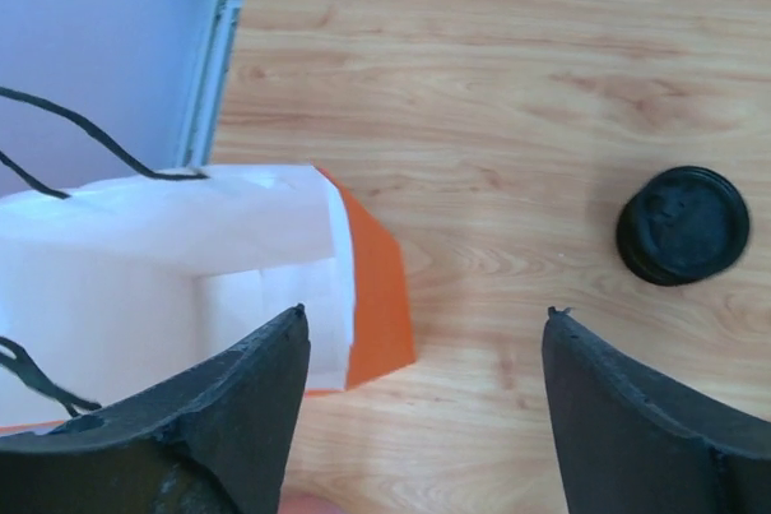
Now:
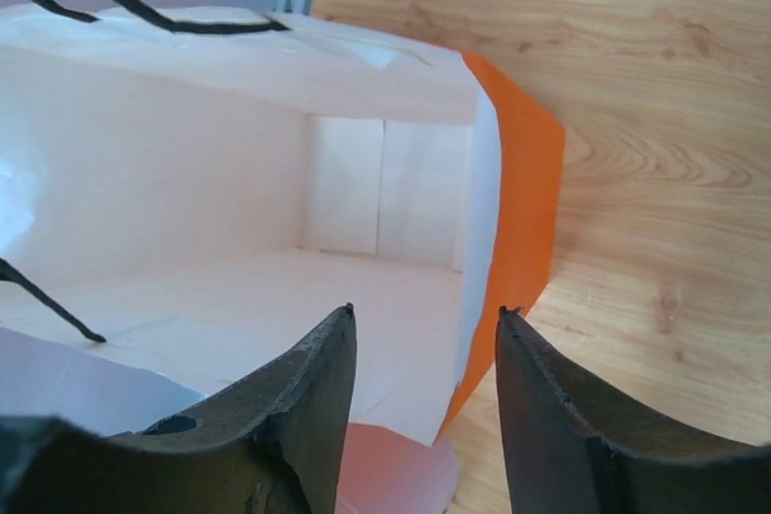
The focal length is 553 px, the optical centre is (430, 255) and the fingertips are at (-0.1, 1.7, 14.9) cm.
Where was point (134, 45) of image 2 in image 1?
[85, 216]
